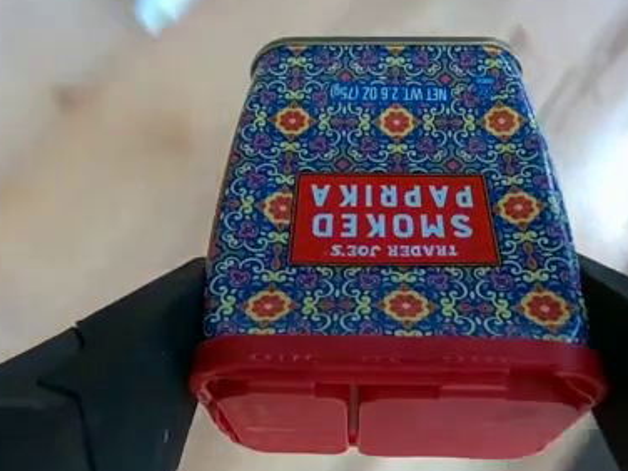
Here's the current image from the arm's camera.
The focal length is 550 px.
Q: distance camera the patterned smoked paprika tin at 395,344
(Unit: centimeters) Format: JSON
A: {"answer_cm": 8.2}
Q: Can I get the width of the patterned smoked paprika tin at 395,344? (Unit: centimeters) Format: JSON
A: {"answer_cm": 6.3}
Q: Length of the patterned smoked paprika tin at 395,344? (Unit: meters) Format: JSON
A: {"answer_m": 0.089}
